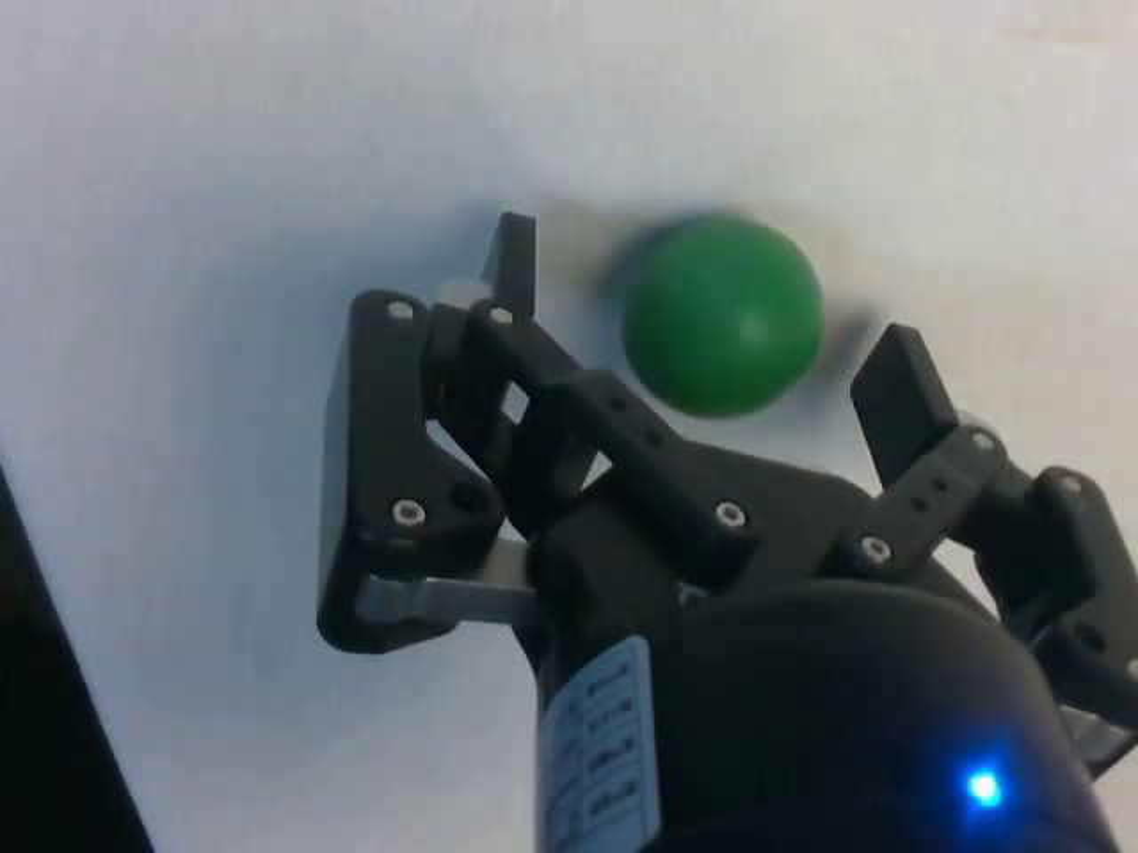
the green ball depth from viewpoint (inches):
9
